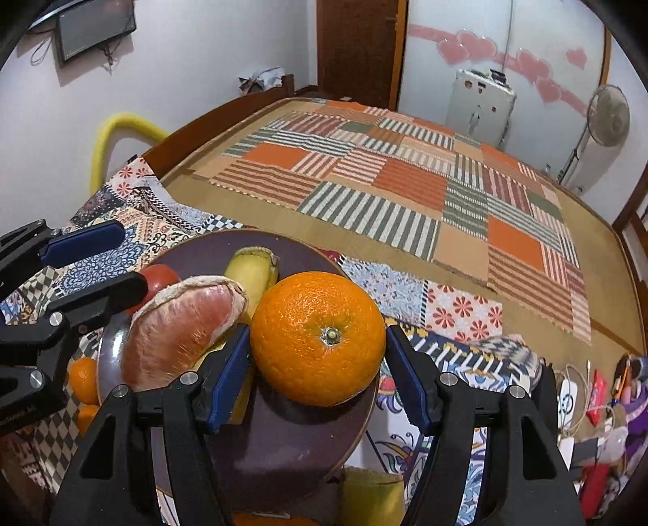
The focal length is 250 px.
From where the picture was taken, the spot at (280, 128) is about 782 mm away.
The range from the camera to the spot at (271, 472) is 97 mm.
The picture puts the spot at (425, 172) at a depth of 609 mm.
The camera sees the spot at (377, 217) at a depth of 497 mm.
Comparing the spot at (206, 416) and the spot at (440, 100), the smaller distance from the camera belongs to the spot at (206, 416).
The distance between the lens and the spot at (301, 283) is 110 mm.
